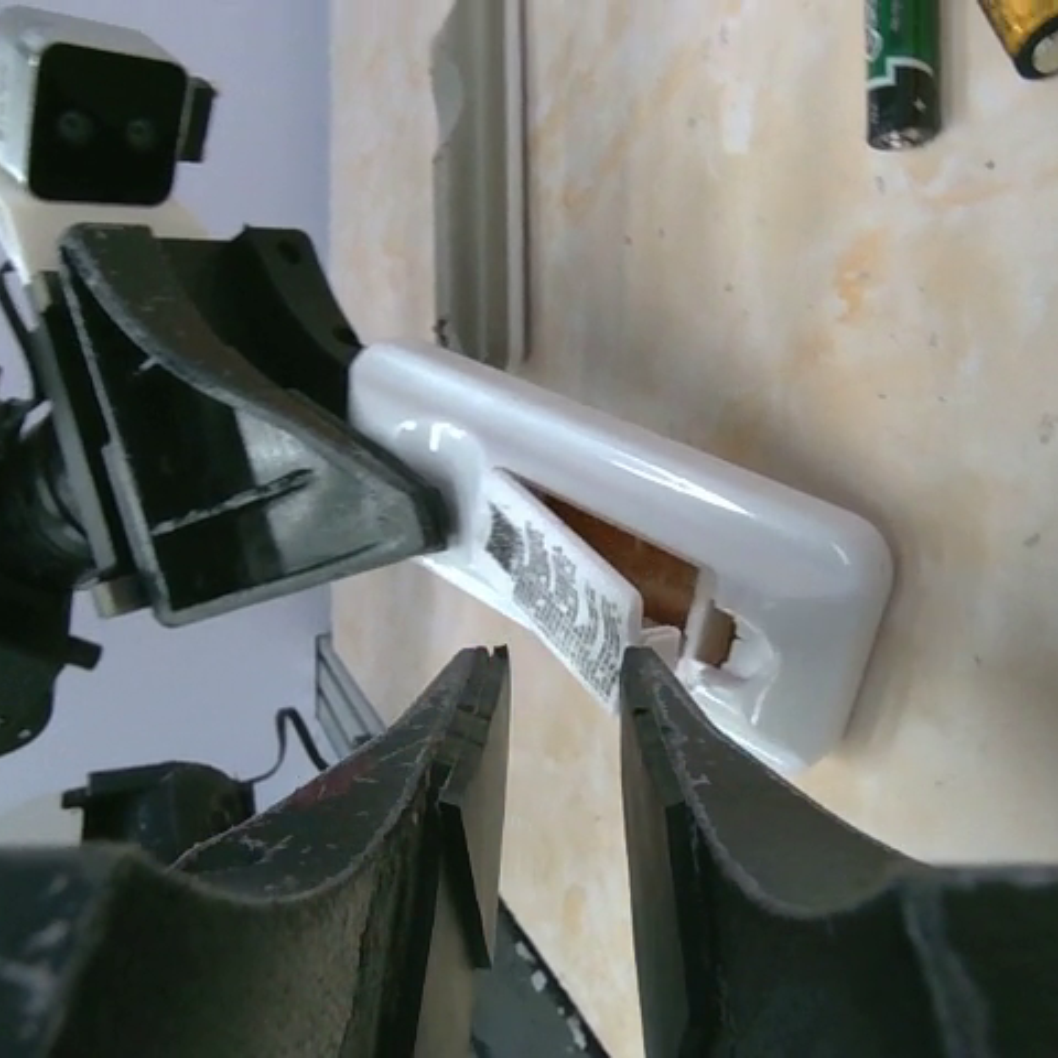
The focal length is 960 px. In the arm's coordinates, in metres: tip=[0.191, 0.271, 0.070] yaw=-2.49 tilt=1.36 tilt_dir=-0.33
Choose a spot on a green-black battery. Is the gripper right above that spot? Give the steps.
Green-black battery: at (889, 115)
Where the gripper would land: (780, 662)
Offset right in the picture ~ 0.028 m
Offset up in the picture ~ 0.084 m
Picture right, in the arm's axes = (cos(yaw), sin(yaw)) = (cos(-2.49), sin(-2.49)) = (-0.795, -0.606)
Picture up, in the arm's axes = (-sin(yaw), cos(yaw)) = (0.606, -0.795)
Move = offset right * picture right + offset up * picture up = 0.028 * (-0.795, -0.606) + 0.084 * (0.606, -0.795) = (0.029, -0.084) m
New position = tip + move = (0.191, 0.271) + (0.029, -0.084) = (0.220, 0.187) m
Length of the move = sqrt(0.029**2 + (-0.084)**2) = 0.089 m
Lined up (within 0.02 m)? 0.089 >= 0.02, so no
